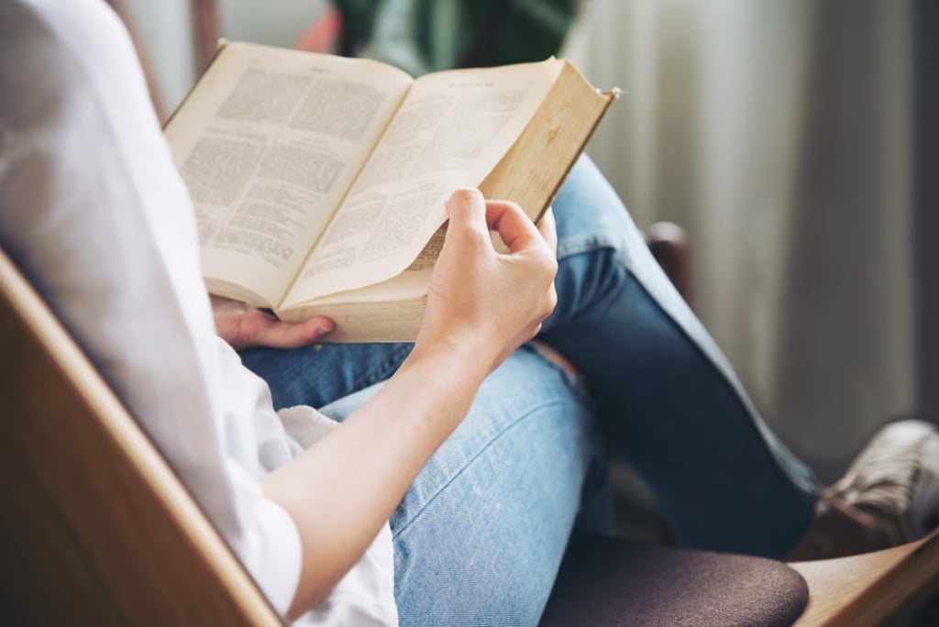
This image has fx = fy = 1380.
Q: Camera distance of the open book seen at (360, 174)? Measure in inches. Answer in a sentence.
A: The distance from the camera to the open book seen at (360, 174) is 34.5 inches.
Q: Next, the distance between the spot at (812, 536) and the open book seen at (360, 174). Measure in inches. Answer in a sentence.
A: In the real scene, the spot at (812, 536) and the open book seen at (360, 174) are separated by 17.6 inches, point to point.
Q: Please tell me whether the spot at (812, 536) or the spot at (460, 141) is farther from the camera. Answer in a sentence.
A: Of the spot at (812, 536) and the spot at (460, 141), the one sitting further away is the spot at (812, 536).
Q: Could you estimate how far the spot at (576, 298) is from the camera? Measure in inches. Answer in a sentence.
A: From where the picture was taken, the spot at (576, 298) is about 37.4 inches away.
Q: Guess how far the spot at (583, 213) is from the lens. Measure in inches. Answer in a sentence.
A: The estimated depth of the spot at (583, 213) from the camera is 37.8 inches.
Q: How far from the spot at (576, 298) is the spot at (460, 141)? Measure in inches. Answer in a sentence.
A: Measured point to point, the spot at (460, 141) and the spot at (576, 298) are 6.9 inches apart.
